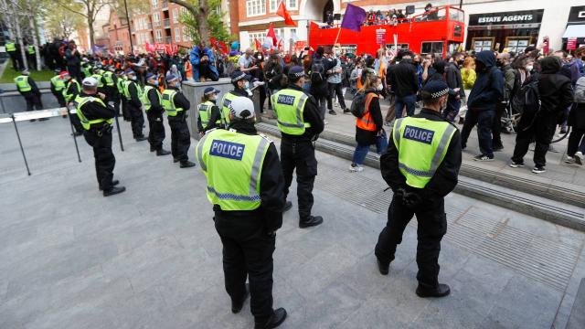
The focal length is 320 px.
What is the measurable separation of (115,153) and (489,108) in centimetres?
849

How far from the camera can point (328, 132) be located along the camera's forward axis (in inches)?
323

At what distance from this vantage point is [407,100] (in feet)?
25.3

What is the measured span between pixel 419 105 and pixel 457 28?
21.8ft

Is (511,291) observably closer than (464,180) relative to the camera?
Yes

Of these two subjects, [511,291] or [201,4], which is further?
[201,4]

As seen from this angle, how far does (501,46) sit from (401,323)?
80.5 feet

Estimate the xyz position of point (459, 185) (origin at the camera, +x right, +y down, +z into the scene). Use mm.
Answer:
(2769, 341, 5363)

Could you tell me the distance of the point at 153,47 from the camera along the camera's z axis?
22.4m

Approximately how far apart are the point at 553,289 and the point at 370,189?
9.29 feet

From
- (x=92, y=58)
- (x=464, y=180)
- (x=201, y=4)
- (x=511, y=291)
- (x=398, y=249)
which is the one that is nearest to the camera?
(x=511, y=291)

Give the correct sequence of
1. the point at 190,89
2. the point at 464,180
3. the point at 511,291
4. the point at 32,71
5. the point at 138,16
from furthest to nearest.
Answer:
the point at 138,16 → the point at 32,71 → the point at 190,89 → the point at 464,180 → the point at 511,291

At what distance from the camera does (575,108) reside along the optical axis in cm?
575

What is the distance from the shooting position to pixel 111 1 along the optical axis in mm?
35188

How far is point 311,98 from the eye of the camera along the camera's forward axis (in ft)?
14.1

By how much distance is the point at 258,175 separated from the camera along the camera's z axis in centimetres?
246

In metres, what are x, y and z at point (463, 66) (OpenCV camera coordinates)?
(5.01, -2.88, 9.45)

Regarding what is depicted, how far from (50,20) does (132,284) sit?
52.2 metres

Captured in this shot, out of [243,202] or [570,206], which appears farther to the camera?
[570,206]

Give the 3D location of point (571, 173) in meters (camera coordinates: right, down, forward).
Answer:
(4.70, 0.15, 5.44)

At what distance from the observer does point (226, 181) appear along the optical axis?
2.52m

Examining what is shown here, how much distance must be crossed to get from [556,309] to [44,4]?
31422 mm

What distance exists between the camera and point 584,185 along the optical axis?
16.2ft
